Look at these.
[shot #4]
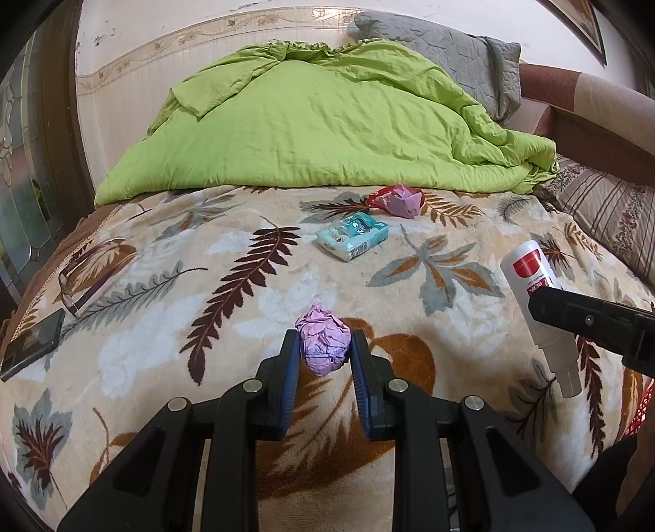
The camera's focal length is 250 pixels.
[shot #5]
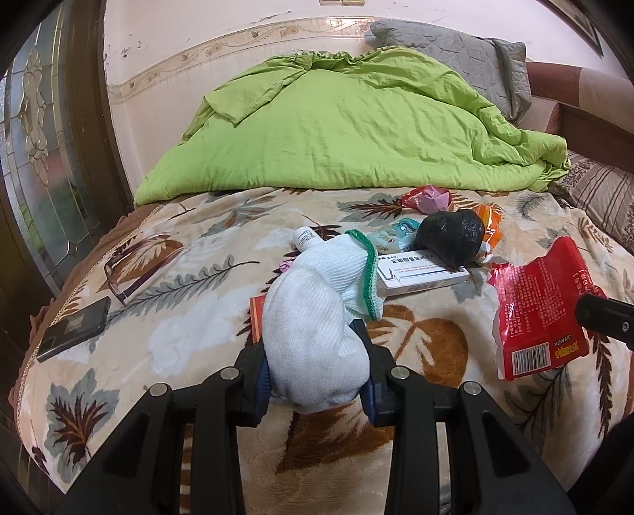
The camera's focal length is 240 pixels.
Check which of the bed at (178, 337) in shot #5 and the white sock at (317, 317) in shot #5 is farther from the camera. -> The bed.
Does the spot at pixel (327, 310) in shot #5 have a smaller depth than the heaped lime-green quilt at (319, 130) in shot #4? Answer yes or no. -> Yes.
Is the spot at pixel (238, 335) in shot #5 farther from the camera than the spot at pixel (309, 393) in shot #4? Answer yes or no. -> Yes.
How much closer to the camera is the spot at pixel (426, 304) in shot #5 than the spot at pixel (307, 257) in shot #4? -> 0.070 meters.
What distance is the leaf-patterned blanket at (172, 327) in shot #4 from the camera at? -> 0.189 meters.
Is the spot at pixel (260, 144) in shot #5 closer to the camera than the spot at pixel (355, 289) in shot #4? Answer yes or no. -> No.
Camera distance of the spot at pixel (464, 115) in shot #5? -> 0.515 meters.
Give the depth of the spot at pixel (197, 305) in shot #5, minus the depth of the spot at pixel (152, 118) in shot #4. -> -0.411 meters.
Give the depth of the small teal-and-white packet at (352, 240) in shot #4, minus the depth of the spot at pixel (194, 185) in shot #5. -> -0.226 meters.
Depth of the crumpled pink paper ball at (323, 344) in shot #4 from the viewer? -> 0.107 meters.
